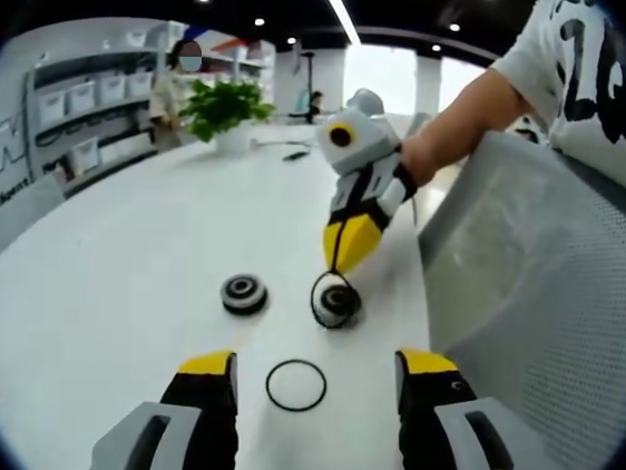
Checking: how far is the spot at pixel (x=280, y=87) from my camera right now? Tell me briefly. I'd estimate 434.7 cm.
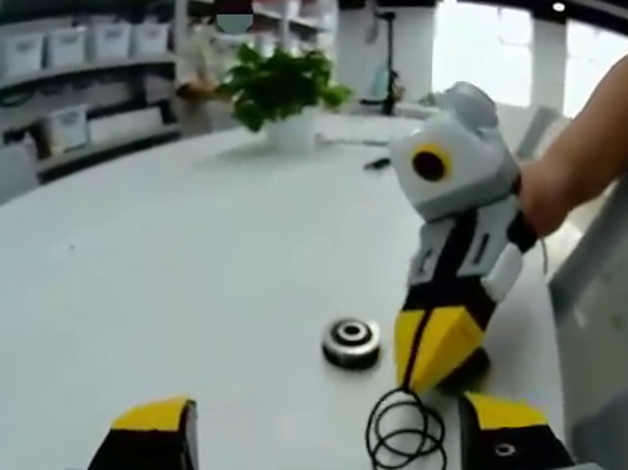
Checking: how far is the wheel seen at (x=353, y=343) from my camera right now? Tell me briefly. I'd estimate 22.7 cm.
